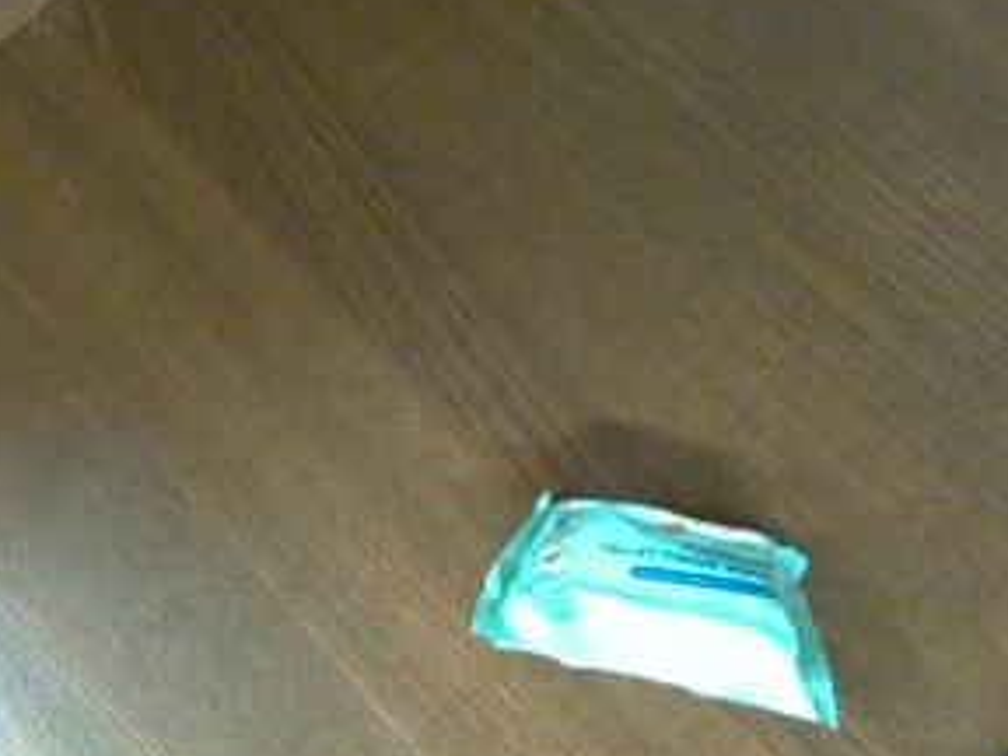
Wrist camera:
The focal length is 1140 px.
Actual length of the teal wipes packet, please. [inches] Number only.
4.4

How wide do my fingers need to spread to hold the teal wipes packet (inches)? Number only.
2.3

